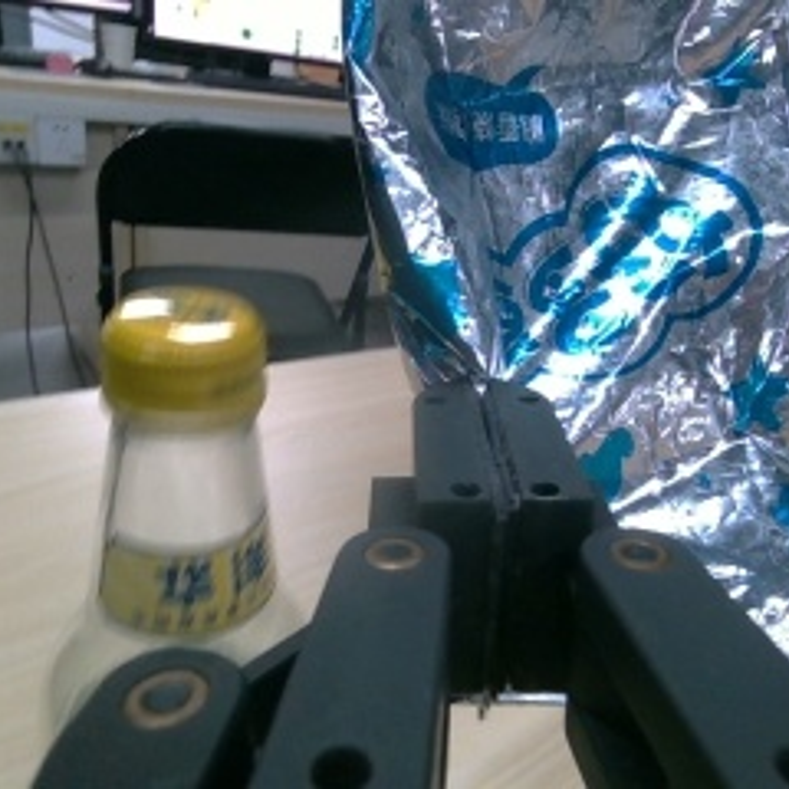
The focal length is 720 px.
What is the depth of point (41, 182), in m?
1.40
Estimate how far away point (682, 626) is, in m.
0.06
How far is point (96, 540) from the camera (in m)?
0.38
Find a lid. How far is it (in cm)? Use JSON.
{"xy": [182, 333], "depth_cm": 11.9}
